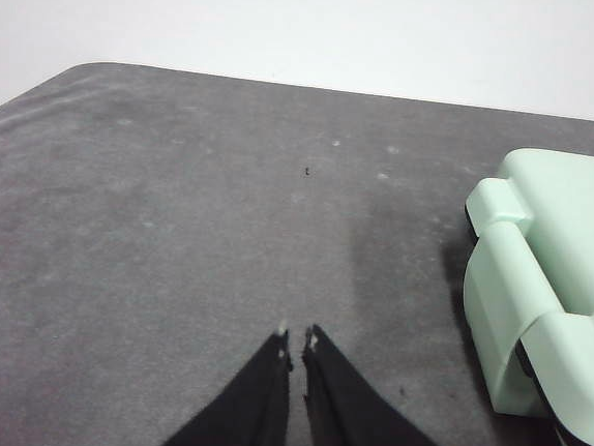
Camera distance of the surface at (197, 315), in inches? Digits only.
11.3
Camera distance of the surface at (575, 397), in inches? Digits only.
6.7
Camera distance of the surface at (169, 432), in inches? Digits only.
8.7
